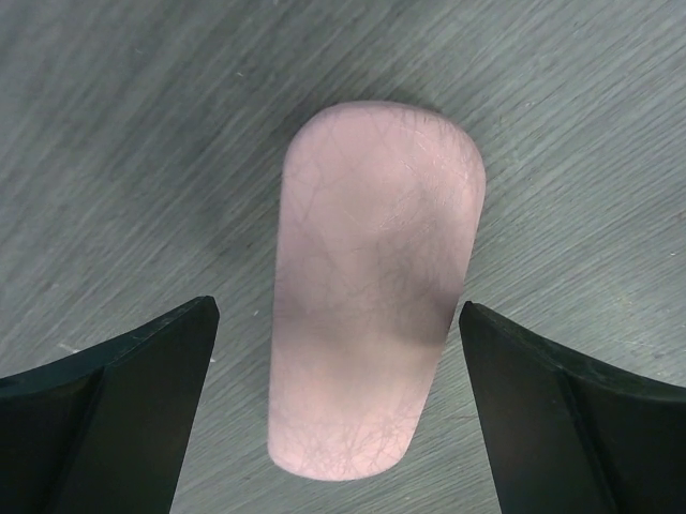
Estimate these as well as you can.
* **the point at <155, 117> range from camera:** 0.141 m.
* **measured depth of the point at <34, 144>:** 0.148 m.
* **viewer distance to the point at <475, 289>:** 0.167 m.
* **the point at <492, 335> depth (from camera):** 0.117 m.
